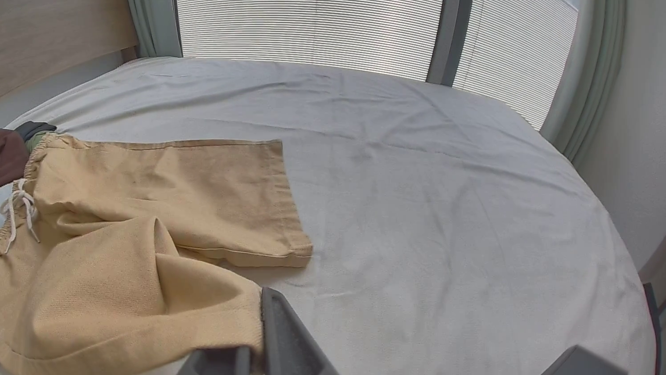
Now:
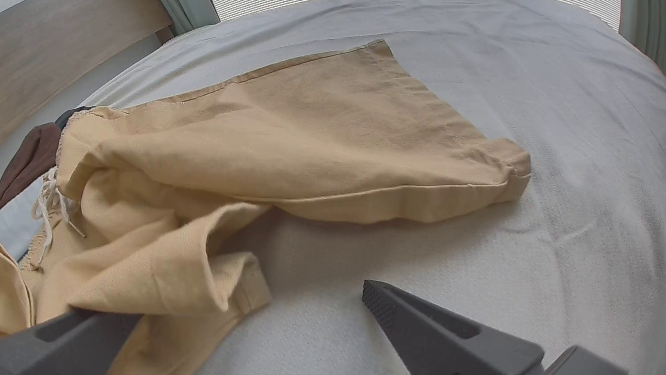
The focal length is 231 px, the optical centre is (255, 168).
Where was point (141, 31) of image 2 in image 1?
[107, 46]
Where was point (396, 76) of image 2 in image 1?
[275, 173]
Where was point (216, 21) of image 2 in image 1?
[178, 54]
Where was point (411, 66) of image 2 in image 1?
[291, 165]
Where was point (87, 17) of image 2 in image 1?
[62, 21]
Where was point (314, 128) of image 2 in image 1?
[208, 204]
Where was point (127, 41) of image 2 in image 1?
[92, 54]
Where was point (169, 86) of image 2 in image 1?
[122, 127]
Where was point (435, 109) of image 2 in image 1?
[284, 205]
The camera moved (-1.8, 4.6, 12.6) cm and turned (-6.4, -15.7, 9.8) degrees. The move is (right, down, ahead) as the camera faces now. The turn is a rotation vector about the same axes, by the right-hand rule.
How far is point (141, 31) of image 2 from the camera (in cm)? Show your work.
In image 1: (107, 46)
Lens distortion: too large to triangulate
Estimated depth ≈ 92.8 cm
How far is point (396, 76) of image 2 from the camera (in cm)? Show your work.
In image 1: (275, 173)
Lens distortion: too large to triangulate
Estimated depth ≈ 19.0 cm
